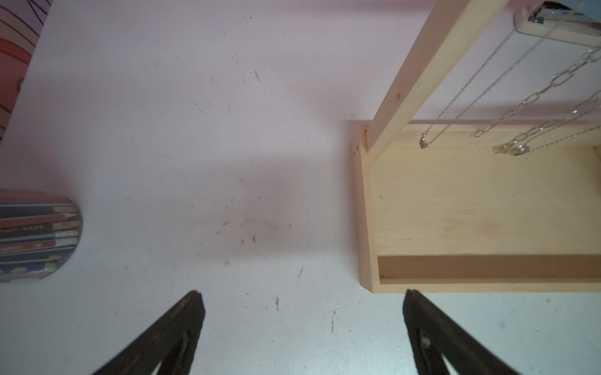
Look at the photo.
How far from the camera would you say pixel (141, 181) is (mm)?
237 mm
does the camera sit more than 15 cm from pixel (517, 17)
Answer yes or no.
yes
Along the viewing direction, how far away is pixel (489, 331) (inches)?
7.8 in
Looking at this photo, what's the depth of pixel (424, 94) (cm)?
13.0 cm
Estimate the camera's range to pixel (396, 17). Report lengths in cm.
30.8 cm
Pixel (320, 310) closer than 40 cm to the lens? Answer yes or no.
yes
